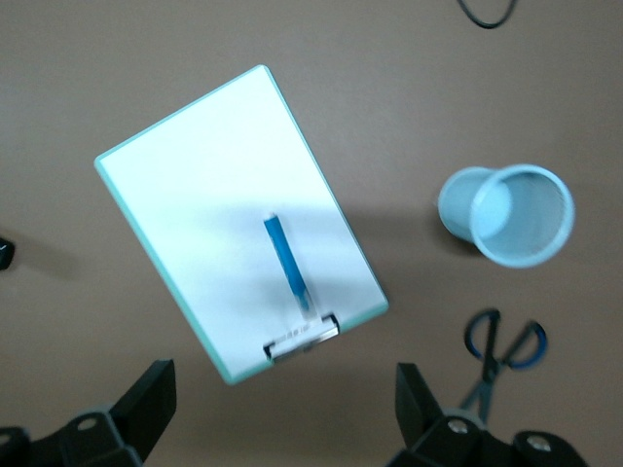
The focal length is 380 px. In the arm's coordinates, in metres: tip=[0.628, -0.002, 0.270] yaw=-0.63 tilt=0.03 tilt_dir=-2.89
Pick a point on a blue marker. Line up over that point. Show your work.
Blue marker: pixel (274, 226)
Where the gripper would land: (306, 254)
Offset right in the picture ≈ -0.035 m
Offset up in the picture ≈ 0.035 m
Picture right, in the arm's axes = (cos(yaw), sin(yaw)) = (cos(-0.63), sin(-0.63)) = (0.808, -0.589)
Picture up, in the arm's axes = (-sin(yaw), cos(yaw)) = (0.589, 0.808)
Move = offset right · picture right + offset up · picture up = -0.035 · (0.808, -0.589) + 0.035 · (0.589, 0.808) = (-0.008, 0.049) m
Target = tip + move = (0.628, -0.002) + (-0.008, 0.049) = (0.620, 0.047) m
Distance to move = √((-0.008)² + 0.049²) = 0.050 m
Lined up before moving (within 0.02 m)? 0.050 ≥ 0.02, so no
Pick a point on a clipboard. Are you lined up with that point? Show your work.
Clipboard: pixel (196, 184)
Where the gripper would land: (306, 254)
Offset right in the picture ≈ -0.123 m
Offset up in the picture ≈ 0.082 m
Picture right, in the arm's axes = (cos(yaw), sin(yaw)) = (cos(-0.63), sin(-0.63)) = (0.808, -0.589)
Picture up, in the arm's axes = (-sin(yaw), cos(yaw)) = (0.589, 0.808)
Move = offset right · picture right + offset up · picture up = -0.123 · (0.808, -0.589) + 0.082 · (0.589, 0.808) = (-0.051, 0.139) m
Target = tip + move = (0.628, -0.002) + (-0.051, 0.139) = (0.577, 0.137) m
Distance to move = √((-0.051)² + 0.139²) = 0.148 m
Lined up (within 0.02 m)? 0.148 ≥ 0.02, so no
